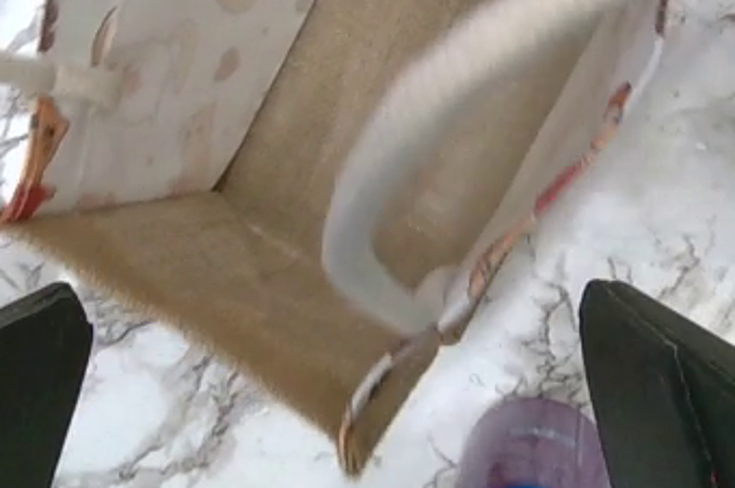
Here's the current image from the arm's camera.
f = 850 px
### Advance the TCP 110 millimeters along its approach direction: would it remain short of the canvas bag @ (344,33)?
Yes.

